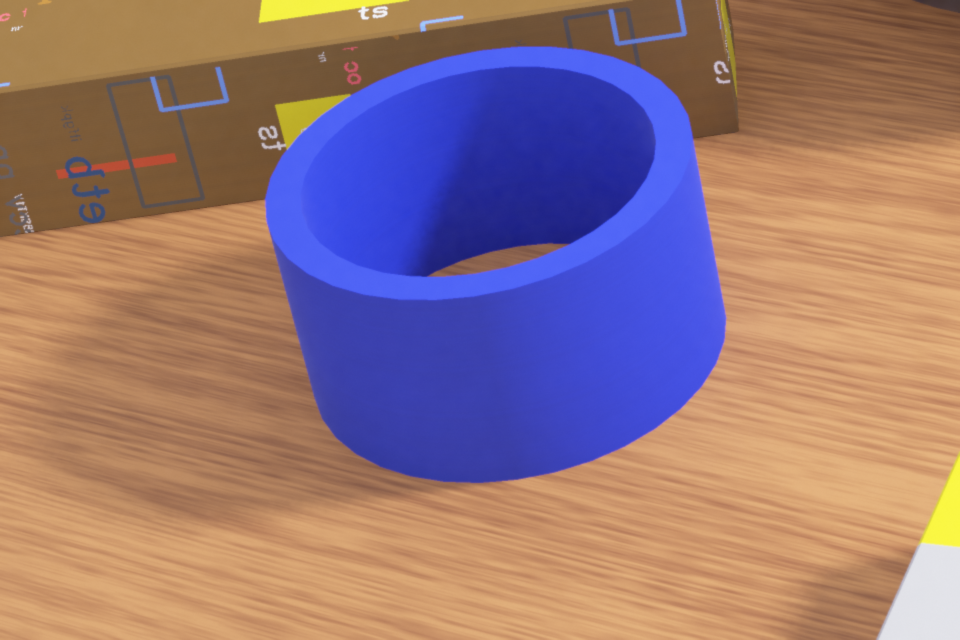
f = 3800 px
Prompt: Please determine how far apart the spot at (28,543) and the spot at (36,50) are. (Unit: cm) Round it. Answer in JSON.
Response: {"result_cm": 14}

Prompt: Please determine how far apart the spot at (516,543) and the spot at (521,1) are. (Unit: cm) Round it. Answer in JSON.
Response: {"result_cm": 15}

Prompt: Please determine how far apart the spot at (219,538) and the spot at (474,22) are. (Unit: cm) Round it. Answer in JSON.
Response: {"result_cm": 14}

Prompt: Estimate depth: the spot at (36,50). (Unit: cm) Round it. Answer in JSON.
Response: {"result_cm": 88}

Prompt: What's the camera's distance to the spot at (516,543)? (Unit: cm) Round it. Answer in JSON.
Response: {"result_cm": 77}

Prompt: Camera distance of the spot at (435,215)? (Unit: cm) Round it. Answer in JSON.
Response: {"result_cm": 85}

Prompt: What's the z-distance of the spot at (219,538) from the camera? (Unit: cm) Round it. Answer in JSON.
Response: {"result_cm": 79}

Prompt: I want to know how far the spot at (28,543) is from the camera. (Unit: cm) Round it. Answer in JSON.
Response: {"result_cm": 80}

